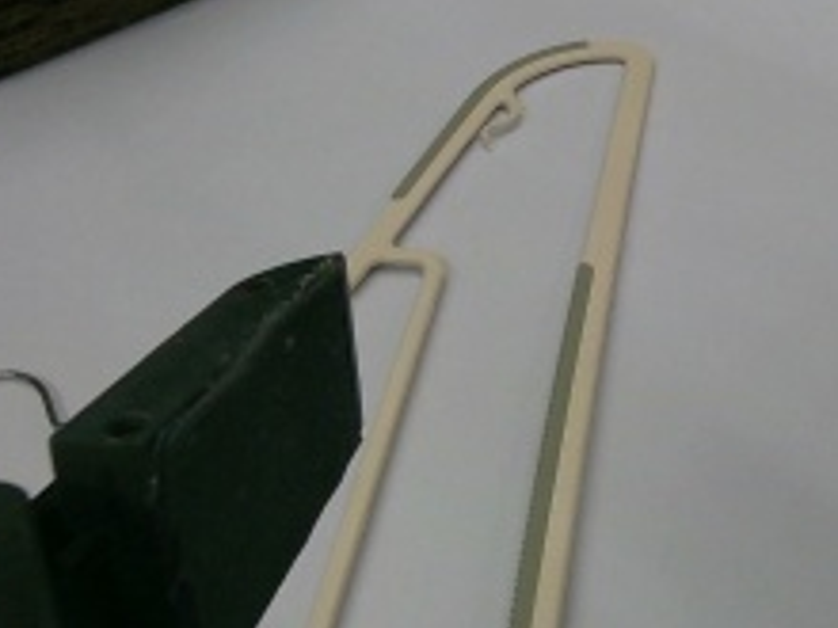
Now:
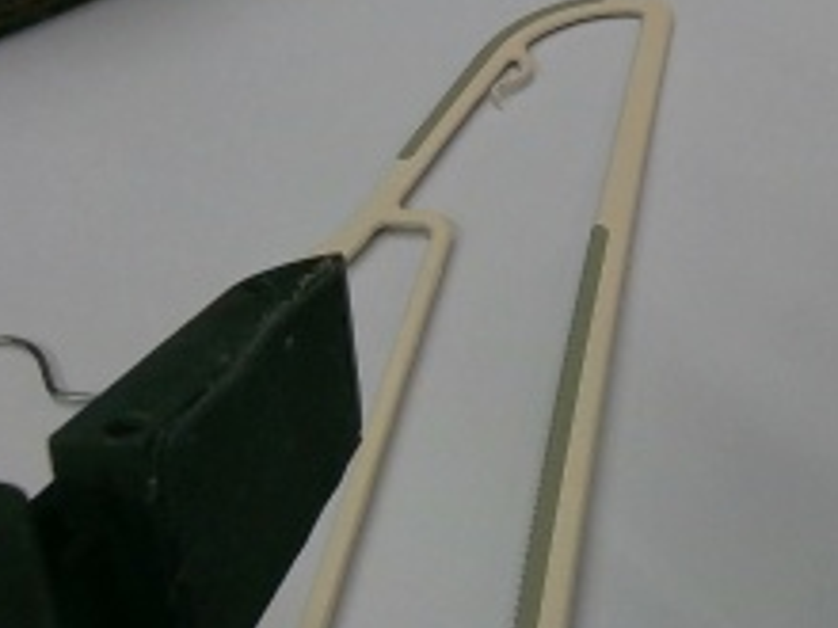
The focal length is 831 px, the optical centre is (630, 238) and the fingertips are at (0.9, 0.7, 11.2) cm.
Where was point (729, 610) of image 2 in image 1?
[717, 619]
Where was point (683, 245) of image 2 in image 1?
[666, 281]
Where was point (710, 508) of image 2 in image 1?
[697, 524]
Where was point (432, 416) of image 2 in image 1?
[426, 445]
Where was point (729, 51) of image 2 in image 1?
[708, 96]
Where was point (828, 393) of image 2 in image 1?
[812, 416]
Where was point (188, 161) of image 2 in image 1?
[185, 201]
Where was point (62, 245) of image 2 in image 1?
[63, 282]
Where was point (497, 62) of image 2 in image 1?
[486, 106]
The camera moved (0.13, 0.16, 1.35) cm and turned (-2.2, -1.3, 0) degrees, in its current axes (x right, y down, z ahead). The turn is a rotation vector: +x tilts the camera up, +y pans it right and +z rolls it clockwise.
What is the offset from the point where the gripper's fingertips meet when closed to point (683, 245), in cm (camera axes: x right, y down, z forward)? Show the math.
Same point in image 1: (666, 281)
Lens distortion: small
Corrected for the turn = (666, 281) rotated by (2.2, 1.3, 0) degrees = (685, 249)
Shift in y = 249 - 245 = 4 px, too small to triangulate
Estimated depth ≈ 26.3 cm
Right of the camera = (x - centre x) × depth / focal length = (683 - 630) × 26.3 / 831 = 1.7 cm
Down from the camera = (y - centre y) × depth / focal length = (245 - 238) × 26.3 / 831 = 0.2 cm
From the fingertips = (right, down, depth) - fingertips = (1.7, 0.2, 26.3) - (0.9, 0.7, 11.2) = (0.8, -0.5, 15.1) cm
Is that point where the fingertips would close? no
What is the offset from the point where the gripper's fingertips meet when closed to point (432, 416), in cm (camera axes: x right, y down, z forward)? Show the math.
Same point in image 1: (426, 445)
Lens distortion: small
Corrected for the turn = (426, 445) rotated by (2.2, 1.3, 0) degrees = (448, 410)
Shift in x = 448 - 432 = 16 px
Pixels from centre = 448 - 630 = -182 px
Depth = (focal length × move right - pixels from centre × move ahead) / shift = (831 × 0.13 - (-182) × 1.35) / 16 = (108.03 - (-245.7)) / 16 = 353.73 / 16 = 22.1 cm
Right of the camera = (x - centre x) × depth / focal length = (432 - 630) × 22.1 / 831 = -5.3 cm
Down from the camera = (y - centre y) × depth / focal length = (416 - 238) × 22.1 / 831 = 4.7 cm
From the fingertips = (right, down, depth) - fingertips = (-5.3, 4.7, 22.1) - (0.9, 0.7, 11.2) = (-6.2, 4.0, 10.9) cm
Is that point where the fingertips would close? no
